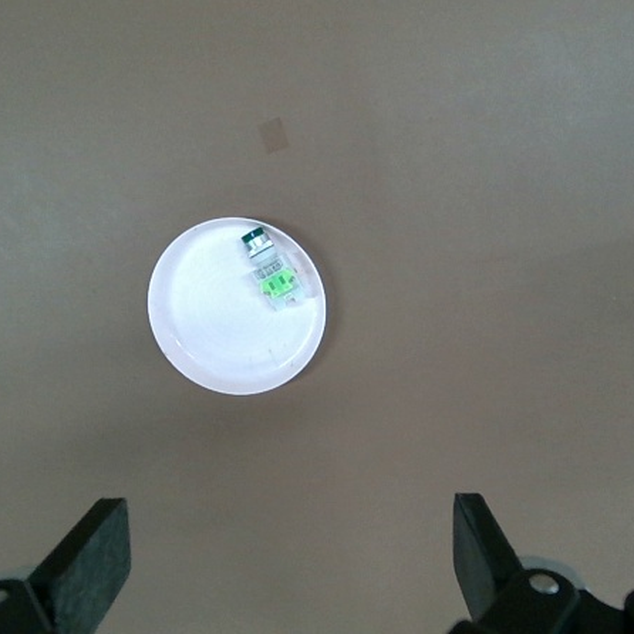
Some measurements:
1. How far does the white plate at (219,331) lie from the point of view of this shot, in inches?
Somewhere near 22.9 in.
2. The white plate at (219,331) less wide than 20 in? (yes/no)
Yes
